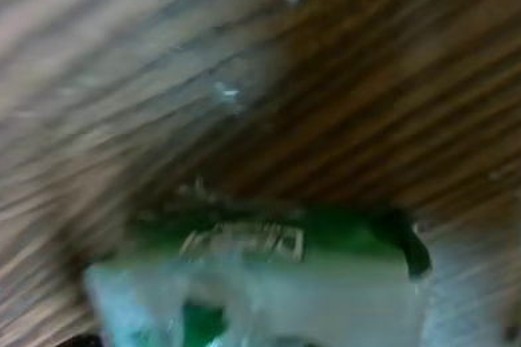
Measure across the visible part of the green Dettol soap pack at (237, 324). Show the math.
Real size: about 5.5 cm
Edges: (103, 324), (421, 324)
Size in pixels = 421 - 103 = 318 px
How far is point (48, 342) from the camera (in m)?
0.110
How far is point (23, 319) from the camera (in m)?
0.107
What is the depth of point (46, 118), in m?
0.083
